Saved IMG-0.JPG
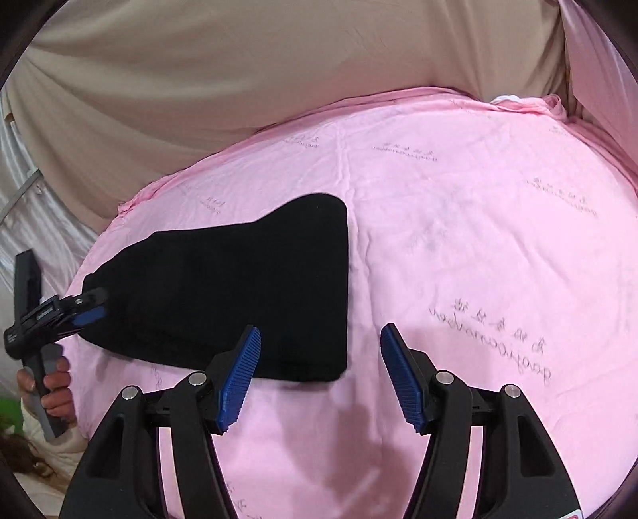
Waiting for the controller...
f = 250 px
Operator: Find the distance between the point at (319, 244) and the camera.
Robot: 237 mm
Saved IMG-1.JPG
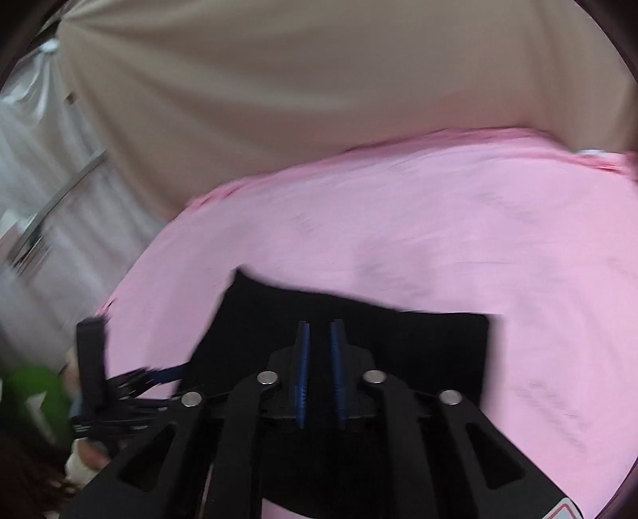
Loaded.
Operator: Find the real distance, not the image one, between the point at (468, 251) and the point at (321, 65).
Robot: 386 mm
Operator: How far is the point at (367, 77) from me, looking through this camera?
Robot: 327 mm
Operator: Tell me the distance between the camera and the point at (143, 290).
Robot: 576 mm
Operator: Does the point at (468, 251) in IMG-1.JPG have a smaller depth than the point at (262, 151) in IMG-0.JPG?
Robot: Yes
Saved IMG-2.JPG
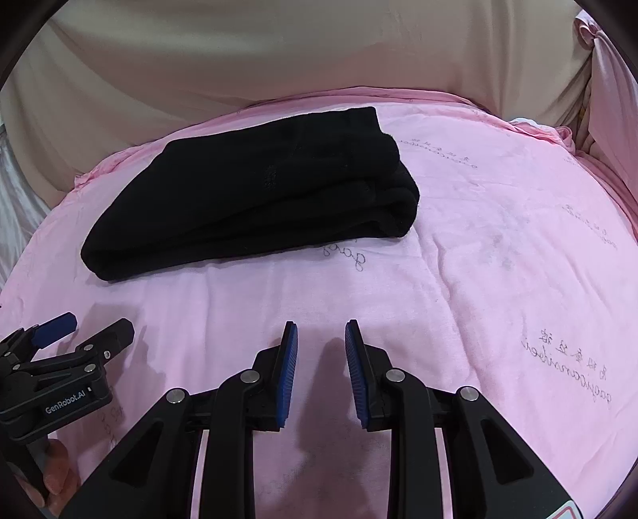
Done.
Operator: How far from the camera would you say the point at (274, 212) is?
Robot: 155 mm
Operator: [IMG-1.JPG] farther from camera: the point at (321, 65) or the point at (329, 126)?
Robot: The point at (329, 126)
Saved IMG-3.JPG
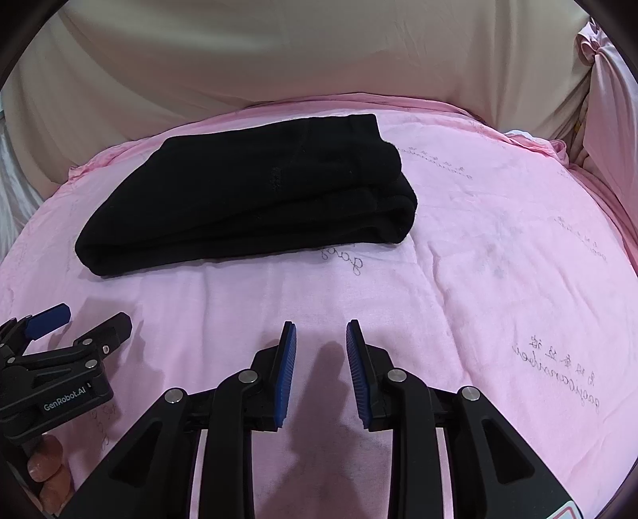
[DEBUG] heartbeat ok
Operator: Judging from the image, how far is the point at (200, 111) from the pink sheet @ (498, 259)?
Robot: 554 mm
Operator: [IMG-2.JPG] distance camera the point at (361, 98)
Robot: 381 mm
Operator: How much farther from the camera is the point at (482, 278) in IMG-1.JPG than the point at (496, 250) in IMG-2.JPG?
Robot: 77 mm
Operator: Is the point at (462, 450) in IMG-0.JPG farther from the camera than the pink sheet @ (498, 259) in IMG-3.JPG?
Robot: No
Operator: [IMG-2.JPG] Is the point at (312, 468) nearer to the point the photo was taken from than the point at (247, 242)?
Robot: Yes
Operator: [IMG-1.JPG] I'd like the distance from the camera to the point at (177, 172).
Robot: 690 mm
